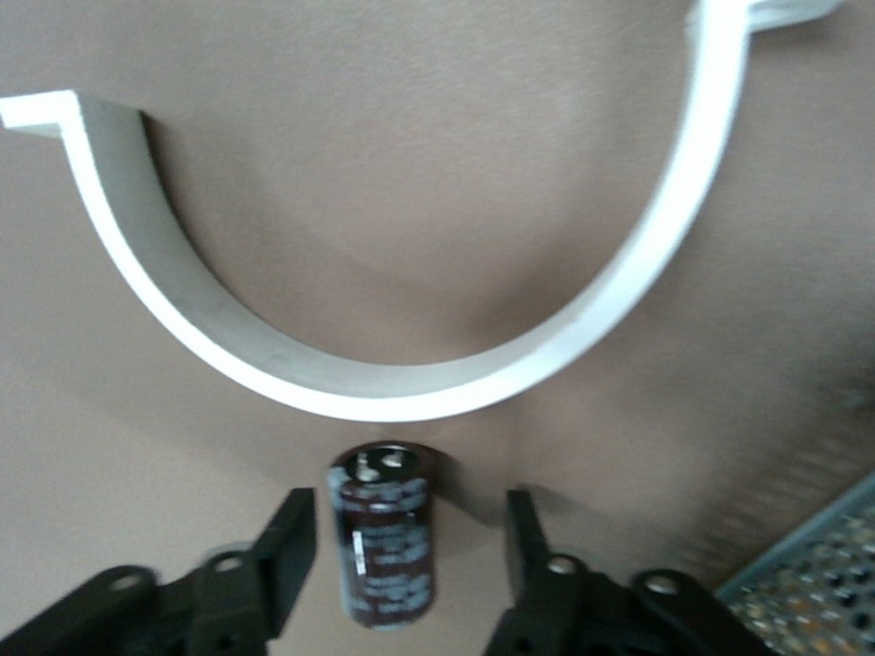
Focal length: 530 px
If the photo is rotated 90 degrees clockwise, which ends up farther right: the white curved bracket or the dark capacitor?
the white curved bracket
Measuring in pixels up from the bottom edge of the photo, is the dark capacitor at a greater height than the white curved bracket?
no
